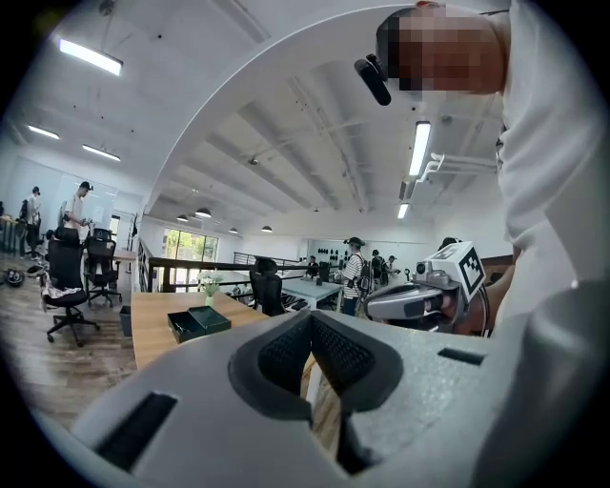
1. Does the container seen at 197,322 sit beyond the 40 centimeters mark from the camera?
yes
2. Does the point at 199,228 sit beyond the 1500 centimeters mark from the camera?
no
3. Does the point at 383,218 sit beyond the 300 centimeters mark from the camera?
yes
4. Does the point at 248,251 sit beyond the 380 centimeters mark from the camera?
yes
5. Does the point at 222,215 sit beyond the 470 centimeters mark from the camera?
yes
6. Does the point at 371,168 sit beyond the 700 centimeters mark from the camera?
no
